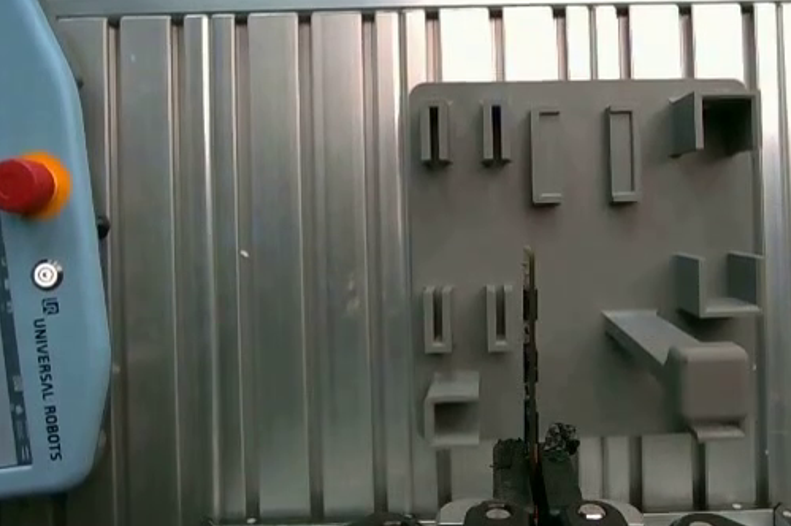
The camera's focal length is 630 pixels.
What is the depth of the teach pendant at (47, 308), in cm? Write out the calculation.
True size ≈ 26.4 cm
Edge pixels: (47, 19), (47, 493)
Size in pixels = 493 - 19 = 474 px
Distance from the camera = focal length · true size / size in pixels = 630 · 26.4 / 474 = 35.1 cm
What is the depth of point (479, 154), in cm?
38.1
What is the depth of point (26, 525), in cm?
38.0
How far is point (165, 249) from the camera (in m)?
0.38
